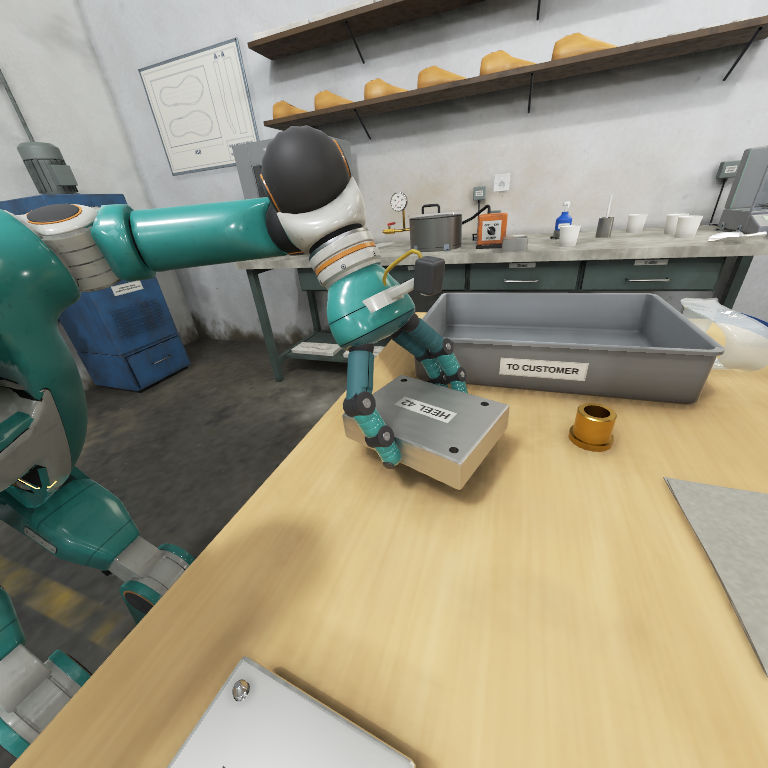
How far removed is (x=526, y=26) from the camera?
5.304 feet

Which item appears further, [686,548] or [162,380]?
[162,380]

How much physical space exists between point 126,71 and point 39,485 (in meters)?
3.305

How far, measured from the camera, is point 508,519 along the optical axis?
10.79 inches

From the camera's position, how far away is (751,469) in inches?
11.76

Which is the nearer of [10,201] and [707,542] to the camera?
[707,542]

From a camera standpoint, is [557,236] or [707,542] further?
[557,236]

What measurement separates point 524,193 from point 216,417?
2.243 meters

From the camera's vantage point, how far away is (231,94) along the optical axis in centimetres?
220.5

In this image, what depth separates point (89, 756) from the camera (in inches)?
6.73

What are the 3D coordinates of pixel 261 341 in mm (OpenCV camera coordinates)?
(-1155, -401, 3158)

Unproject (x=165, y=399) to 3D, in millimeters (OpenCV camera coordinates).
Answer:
(-1497, 106, 2295)

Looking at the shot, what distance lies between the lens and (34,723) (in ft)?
1.568

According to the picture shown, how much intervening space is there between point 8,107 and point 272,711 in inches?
134.88

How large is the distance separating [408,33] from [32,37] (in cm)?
236.7

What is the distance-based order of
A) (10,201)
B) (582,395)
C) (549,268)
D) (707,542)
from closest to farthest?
(707,542), (582,395), (549,268), (10,201)

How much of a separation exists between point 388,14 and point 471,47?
1.454 feet

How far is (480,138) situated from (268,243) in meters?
1.911

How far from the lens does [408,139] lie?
1998 millimetres

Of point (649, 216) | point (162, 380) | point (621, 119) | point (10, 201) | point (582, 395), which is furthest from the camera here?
point (162, 380)

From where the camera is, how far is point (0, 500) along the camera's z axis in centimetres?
57.9

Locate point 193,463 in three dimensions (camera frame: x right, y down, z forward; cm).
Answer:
(-94.6, 39.5, 166.4)

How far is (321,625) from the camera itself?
216 millimetres
